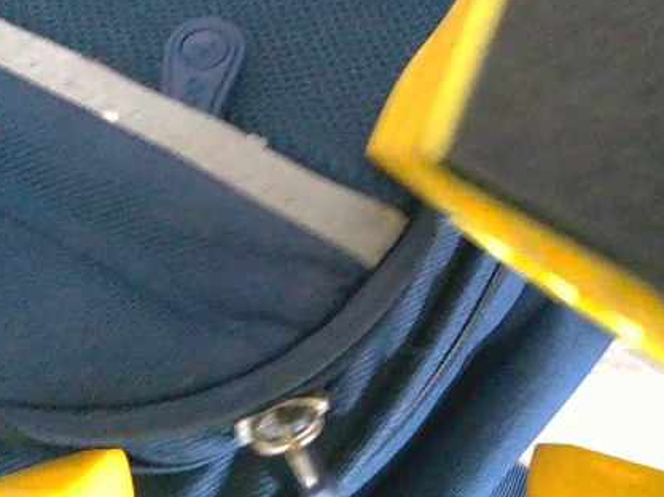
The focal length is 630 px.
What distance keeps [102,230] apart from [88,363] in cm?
2.1

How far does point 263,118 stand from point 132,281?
3.4 cm

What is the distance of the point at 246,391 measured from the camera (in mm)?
94

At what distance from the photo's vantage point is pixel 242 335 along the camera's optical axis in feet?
0.32

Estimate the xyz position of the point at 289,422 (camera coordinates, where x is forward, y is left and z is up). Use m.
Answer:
(0.094, 0.007, -0.026)

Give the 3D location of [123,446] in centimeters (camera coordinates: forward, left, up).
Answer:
(9.2, 3.1, -3.0)

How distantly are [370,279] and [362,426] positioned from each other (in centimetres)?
2.6

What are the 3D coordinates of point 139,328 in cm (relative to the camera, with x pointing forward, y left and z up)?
(9.7, 3.0, -1.3)

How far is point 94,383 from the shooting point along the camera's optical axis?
3.71 inches

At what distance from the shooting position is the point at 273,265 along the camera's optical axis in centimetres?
9.6

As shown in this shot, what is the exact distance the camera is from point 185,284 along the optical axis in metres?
0.10

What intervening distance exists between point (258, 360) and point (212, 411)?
0.034 feet

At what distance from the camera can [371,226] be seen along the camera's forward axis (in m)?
0.10

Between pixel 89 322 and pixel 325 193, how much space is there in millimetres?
42

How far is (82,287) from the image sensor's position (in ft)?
0.32

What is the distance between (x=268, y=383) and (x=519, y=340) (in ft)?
0.26

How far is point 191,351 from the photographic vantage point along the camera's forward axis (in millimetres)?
96

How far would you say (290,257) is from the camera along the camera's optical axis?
9.6cm
